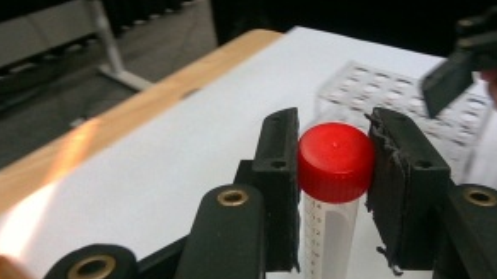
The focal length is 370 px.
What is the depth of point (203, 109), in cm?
47.4
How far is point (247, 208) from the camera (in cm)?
6.7
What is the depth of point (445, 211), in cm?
7.1
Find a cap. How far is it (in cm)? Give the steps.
Pixel: (336, 152)
Edges: (336, 123), (336, 203)
Size in the image = 203 - 123 = 80 px
Physical size: about 2.1 cm
Distance = focal length * physical size / size in the image = 370 * 2.1 / 80 = 9.7 cm
